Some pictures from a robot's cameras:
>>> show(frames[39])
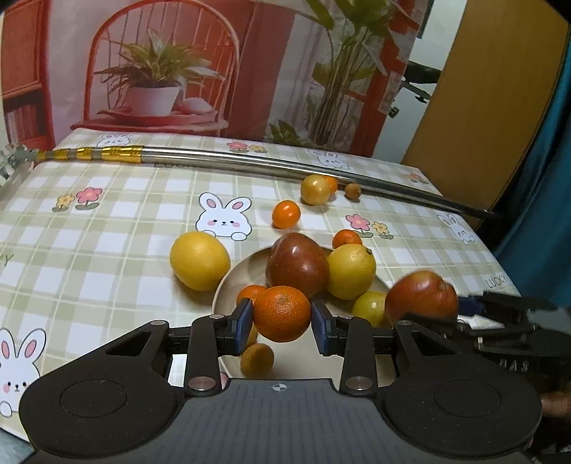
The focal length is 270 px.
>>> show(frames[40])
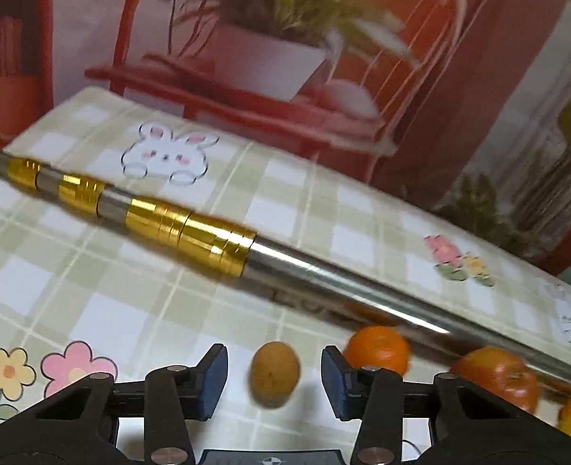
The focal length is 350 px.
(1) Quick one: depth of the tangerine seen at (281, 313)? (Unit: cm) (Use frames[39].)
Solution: 13.8 cm.
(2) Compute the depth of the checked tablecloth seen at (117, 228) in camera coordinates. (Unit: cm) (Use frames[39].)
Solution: 27.6 cm.
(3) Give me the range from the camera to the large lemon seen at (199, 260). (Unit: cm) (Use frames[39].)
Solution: 22.2 cm.
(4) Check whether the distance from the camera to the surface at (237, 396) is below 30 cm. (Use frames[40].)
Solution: Yes.
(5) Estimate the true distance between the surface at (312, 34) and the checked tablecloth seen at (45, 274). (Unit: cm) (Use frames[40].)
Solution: 37.7 cm.
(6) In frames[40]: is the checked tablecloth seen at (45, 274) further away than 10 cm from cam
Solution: Yes.
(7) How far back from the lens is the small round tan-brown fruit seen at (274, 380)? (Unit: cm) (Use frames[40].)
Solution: 15.3 cm.
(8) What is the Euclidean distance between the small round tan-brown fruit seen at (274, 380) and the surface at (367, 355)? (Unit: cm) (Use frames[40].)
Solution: 5.1 cm.
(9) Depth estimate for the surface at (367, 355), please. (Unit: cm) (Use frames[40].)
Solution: 17.0 cm.
